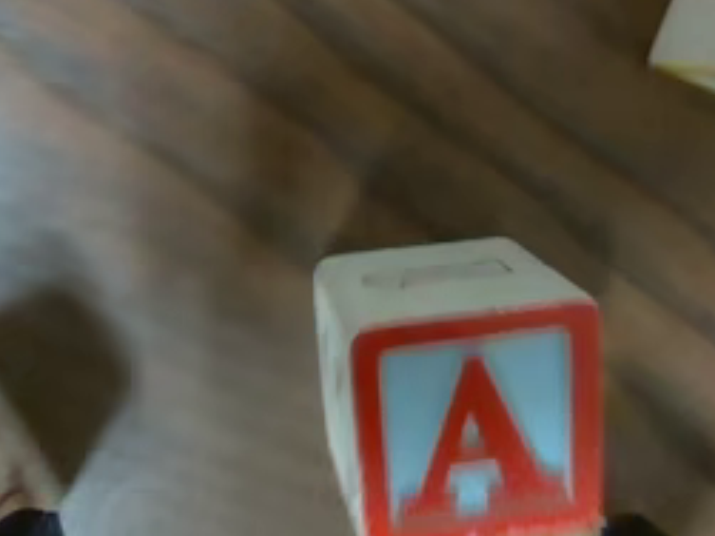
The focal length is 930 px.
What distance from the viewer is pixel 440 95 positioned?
128 millimetres

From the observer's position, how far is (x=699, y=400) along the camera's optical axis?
0.487 feet

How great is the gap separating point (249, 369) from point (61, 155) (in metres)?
0.04

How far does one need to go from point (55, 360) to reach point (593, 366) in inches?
2.83

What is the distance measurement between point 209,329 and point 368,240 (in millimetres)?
26

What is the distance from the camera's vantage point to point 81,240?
0.407 feet

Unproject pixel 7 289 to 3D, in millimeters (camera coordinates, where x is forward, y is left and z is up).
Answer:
(124, 48, -3)

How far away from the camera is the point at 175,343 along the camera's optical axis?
13.0 centimetres

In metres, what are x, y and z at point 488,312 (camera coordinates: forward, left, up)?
(0.106, -0.015, -0.005)

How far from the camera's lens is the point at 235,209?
4.99 inches

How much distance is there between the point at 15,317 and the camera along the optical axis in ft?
0.41

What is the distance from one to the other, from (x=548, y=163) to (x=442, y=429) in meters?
0.04

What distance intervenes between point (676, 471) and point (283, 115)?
0.279 feet

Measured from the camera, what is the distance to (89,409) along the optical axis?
5.15 inches

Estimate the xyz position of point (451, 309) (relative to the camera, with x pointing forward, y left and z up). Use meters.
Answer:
(0.106, -0.011, -0.005)

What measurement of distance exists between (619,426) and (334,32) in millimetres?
75

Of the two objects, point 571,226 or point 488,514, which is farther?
point 571,226

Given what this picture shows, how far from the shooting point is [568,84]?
13.1 centimetres

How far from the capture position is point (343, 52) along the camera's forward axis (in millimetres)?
124
